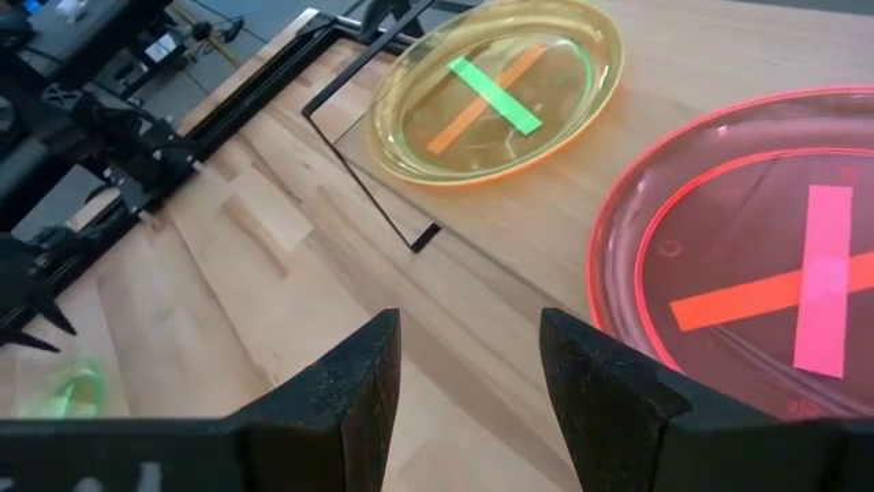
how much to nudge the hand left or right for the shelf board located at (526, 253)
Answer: right by 3.2 centimeters
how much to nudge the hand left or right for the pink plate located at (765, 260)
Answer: right by 11.2 centimeters
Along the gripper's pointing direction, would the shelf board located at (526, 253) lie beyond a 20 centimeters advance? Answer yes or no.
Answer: no
